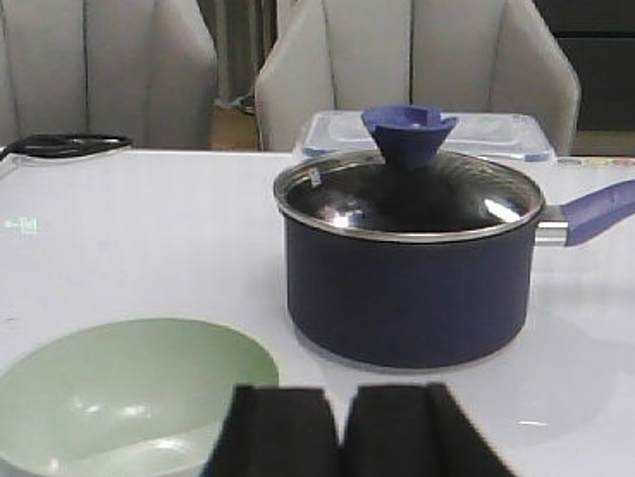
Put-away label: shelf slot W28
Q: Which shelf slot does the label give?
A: W28
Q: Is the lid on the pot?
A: Yes, it is.
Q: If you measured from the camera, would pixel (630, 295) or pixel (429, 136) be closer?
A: Pixel (429, 136).
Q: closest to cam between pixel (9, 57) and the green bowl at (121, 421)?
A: The green bowl at (121, 421).
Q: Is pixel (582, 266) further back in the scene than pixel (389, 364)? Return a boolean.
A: True
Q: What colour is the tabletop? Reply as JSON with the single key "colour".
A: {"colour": "white"}
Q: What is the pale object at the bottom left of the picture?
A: A bowl.
